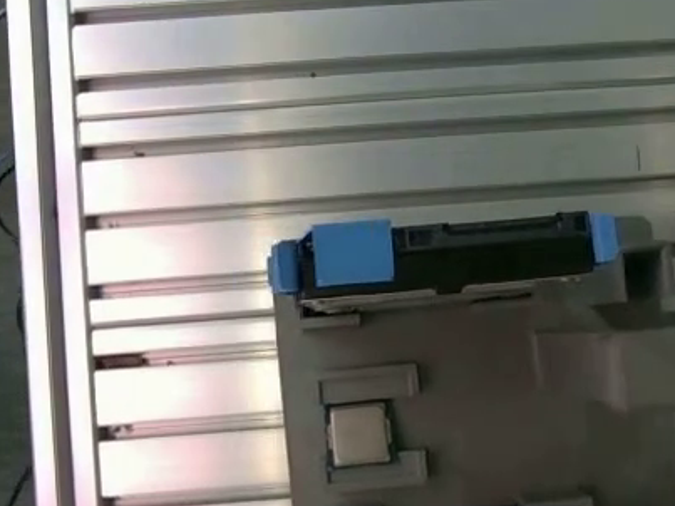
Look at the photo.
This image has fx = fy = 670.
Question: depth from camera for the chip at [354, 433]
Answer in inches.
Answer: Approximately 13.9 inches.

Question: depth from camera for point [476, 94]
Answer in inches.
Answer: Approximately 15.4 inches.

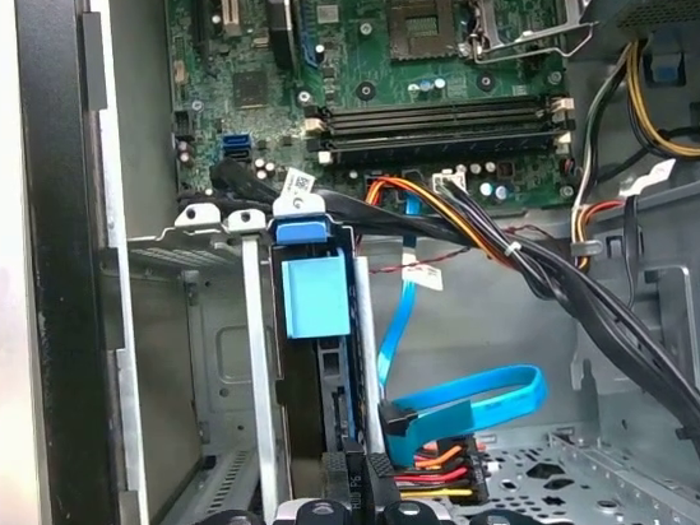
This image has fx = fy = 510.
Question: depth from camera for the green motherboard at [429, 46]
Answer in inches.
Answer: Approximately 12.8 inches.

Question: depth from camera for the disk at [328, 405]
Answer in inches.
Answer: Approximately 6.8 inches.

